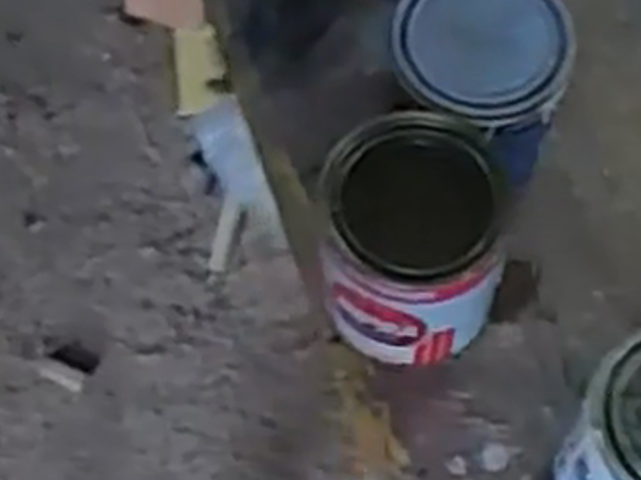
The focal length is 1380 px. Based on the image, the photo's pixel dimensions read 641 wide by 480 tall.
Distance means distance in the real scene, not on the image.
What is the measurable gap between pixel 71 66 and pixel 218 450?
579mm

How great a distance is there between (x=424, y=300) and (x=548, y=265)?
149mm

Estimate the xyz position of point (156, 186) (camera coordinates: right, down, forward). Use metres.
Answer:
(-0.213, -0.070, 1.813)

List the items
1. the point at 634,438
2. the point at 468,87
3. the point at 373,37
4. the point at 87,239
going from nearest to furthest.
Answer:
the point at 634,438 < the point at 468,87 < the point at 373,37 < the point at 87,239

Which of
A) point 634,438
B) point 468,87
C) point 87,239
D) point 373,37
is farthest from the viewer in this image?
point 87,239

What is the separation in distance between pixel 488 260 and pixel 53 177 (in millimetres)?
1180

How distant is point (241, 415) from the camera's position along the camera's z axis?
1682 millimetres

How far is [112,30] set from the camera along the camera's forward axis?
6.235ft

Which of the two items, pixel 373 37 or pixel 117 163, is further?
pixel 117 163

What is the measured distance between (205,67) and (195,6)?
0.081 metres

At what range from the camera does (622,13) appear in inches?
36.87

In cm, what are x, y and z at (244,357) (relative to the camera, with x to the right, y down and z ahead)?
(-9.3, 14.5, 171.0)

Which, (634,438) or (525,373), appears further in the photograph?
(525,373)

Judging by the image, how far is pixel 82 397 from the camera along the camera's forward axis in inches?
67.39

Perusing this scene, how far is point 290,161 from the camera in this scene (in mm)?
928

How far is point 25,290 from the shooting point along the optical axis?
176.7 cm

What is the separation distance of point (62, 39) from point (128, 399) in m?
0.520

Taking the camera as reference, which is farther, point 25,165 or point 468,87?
point 25,165

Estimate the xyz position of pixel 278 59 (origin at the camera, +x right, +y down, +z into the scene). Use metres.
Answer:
(-0.029, -0.123, 0.938)

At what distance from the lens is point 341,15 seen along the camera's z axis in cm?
93.4

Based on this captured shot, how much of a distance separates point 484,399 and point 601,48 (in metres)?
0.262

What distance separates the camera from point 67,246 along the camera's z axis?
1787 mm

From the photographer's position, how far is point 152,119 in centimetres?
184.2
